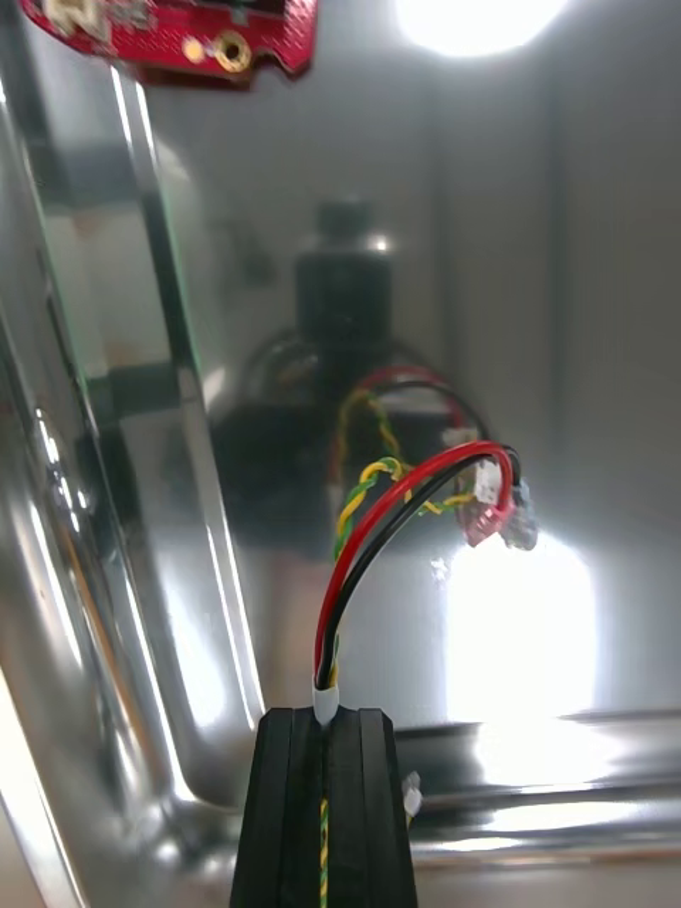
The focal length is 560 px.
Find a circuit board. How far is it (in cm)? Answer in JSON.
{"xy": [227, 39], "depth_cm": 10.0}
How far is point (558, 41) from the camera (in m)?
0.105
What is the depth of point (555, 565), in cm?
13.7
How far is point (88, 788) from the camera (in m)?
0.143
